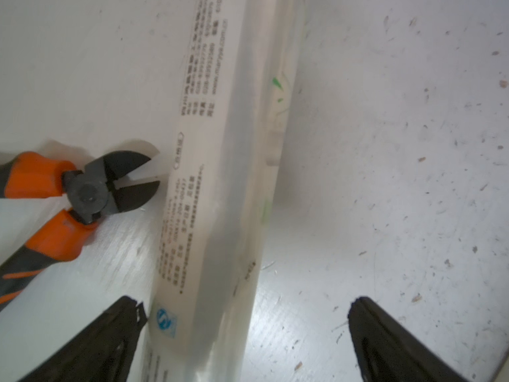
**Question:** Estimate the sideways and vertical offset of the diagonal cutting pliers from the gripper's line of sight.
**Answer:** Left 9.2 cm, up 4.6 cm.

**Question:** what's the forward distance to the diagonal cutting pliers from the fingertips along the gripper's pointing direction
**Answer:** ~2.5 cm.

